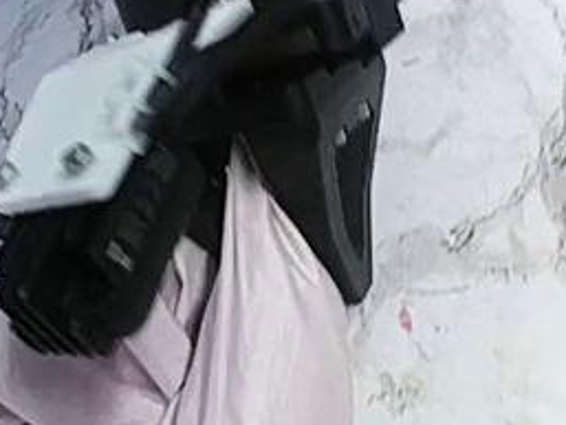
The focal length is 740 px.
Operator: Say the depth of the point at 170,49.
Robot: Approx. 16.9cm.
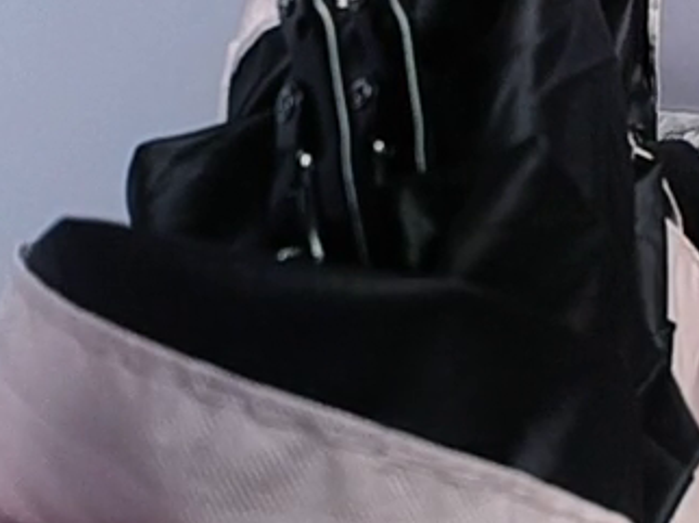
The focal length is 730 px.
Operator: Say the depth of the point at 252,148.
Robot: Approx. 7.1cm.
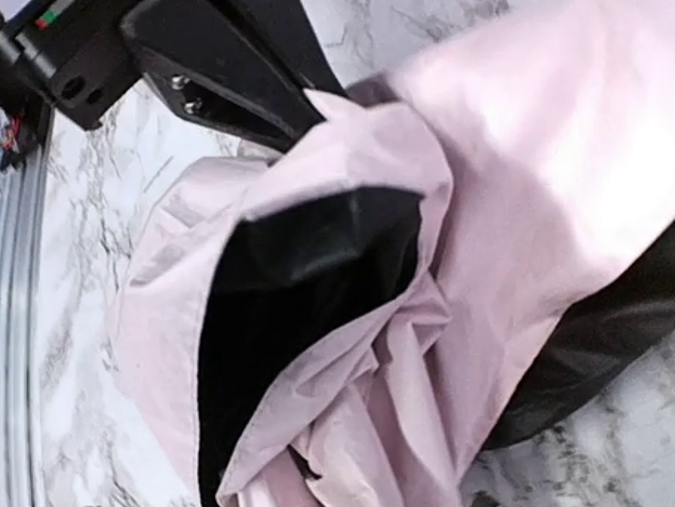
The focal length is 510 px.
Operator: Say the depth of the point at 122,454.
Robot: Approx. 22.3cm.
